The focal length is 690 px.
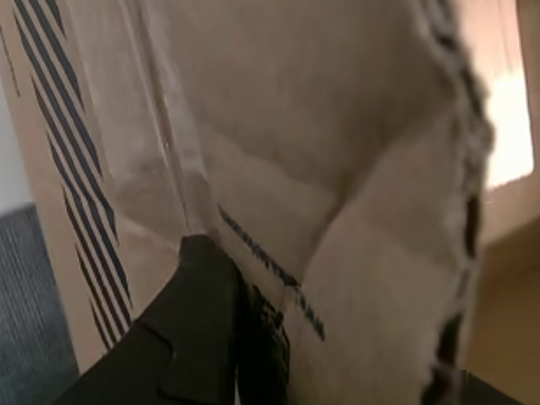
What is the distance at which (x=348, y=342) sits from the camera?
2.50 inches

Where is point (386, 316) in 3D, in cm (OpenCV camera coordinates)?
(0.9, 0.9, 5.8)

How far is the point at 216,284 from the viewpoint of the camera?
0.084m

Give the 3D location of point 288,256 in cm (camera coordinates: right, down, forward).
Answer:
(0.2, 0.6, 7.9)

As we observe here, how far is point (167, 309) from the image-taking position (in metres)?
0.077

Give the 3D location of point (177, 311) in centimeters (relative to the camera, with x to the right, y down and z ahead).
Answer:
(-1.0, 1.2, 7.6)

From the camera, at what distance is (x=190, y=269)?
0.294ft

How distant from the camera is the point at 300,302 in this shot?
79mm

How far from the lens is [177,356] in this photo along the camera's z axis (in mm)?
66

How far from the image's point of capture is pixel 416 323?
55 millimetres

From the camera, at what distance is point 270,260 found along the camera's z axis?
0.083 m

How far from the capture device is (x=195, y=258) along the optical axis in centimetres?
9.3
